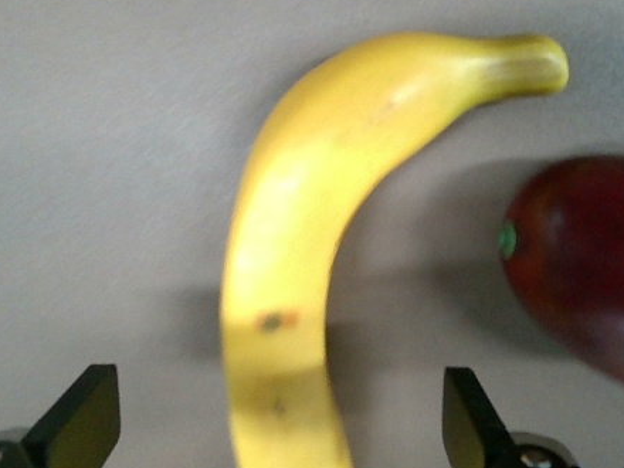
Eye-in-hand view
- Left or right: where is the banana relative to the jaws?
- right
